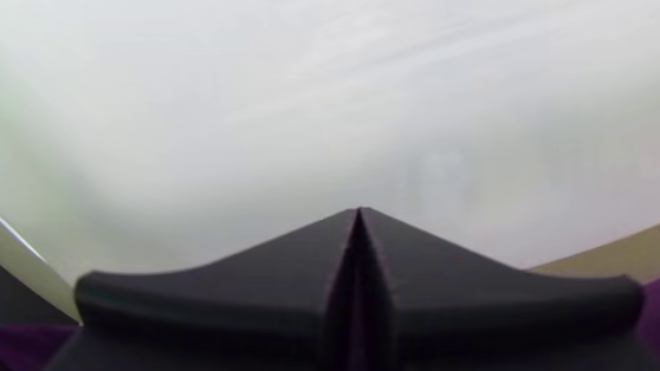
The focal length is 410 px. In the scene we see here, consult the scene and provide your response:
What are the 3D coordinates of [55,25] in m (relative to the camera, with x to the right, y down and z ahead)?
(-0.361, -0.185, 0.406)

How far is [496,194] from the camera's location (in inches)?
20.75

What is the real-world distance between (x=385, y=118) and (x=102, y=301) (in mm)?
434

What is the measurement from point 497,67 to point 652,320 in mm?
297

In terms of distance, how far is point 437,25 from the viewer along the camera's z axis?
36.4 cm

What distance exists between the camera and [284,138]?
49.7 centimetres

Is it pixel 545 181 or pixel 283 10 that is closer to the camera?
pixel 283 10

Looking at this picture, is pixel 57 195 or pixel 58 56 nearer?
pixel 58 56

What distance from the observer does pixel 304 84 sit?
43.5cm

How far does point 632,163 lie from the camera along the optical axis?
1.517ft

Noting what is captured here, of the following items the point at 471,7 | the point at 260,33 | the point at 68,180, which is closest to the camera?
the point at 471,7

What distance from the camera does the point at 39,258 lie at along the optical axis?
3.368ft

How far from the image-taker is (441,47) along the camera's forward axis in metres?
0.381

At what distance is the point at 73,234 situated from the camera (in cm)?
78.8

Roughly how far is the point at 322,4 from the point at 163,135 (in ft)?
0.956

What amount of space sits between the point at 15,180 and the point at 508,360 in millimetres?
951

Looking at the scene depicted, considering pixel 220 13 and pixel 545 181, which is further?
pixel 545 181

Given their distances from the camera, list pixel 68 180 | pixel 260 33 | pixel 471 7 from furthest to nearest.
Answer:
pixel 68 180
pixel 260 33
pixel 471 7

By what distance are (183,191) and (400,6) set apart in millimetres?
425

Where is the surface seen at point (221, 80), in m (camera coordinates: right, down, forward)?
(-0.125, -0.116, 0.443)

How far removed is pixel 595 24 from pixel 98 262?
3.476ft

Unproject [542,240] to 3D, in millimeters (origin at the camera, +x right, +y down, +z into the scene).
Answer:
(341, 102, 597)

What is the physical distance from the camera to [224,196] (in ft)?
1.959
